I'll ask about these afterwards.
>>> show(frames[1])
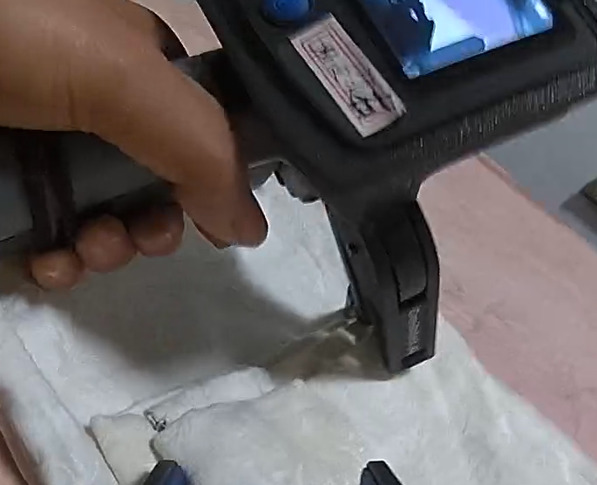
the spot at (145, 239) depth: 17.9 cm
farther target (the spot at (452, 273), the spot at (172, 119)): the spot at (452, 273)
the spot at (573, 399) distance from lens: 37.6 cm
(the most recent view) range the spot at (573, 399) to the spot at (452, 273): 11.9 cm
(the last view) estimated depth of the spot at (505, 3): 14.4 cm
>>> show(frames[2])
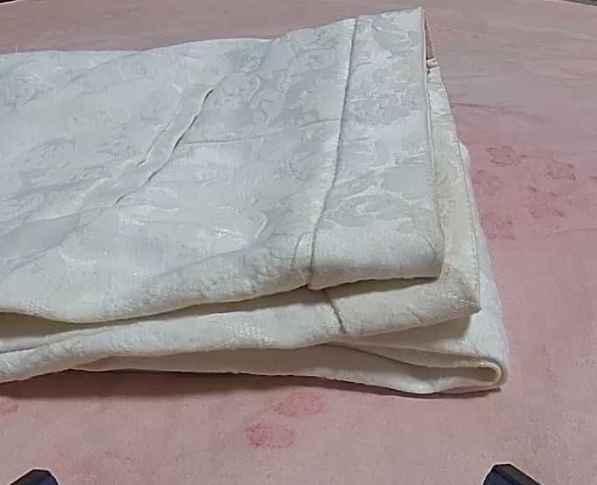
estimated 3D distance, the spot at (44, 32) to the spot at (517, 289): 46.6 cm
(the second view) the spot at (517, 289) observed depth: 21.4 cm
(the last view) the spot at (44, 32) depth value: 51.4 cm
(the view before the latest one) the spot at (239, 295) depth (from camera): 25.5 cm
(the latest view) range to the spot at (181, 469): 14.7 cm
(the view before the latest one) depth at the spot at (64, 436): 14.6 cm
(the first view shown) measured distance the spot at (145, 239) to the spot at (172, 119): 4.7 cm
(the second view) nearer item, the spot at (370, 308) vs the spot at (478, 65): the spot at (370, 308)
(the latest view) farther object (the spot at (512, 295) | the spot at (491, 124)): the spot at (491, 124)
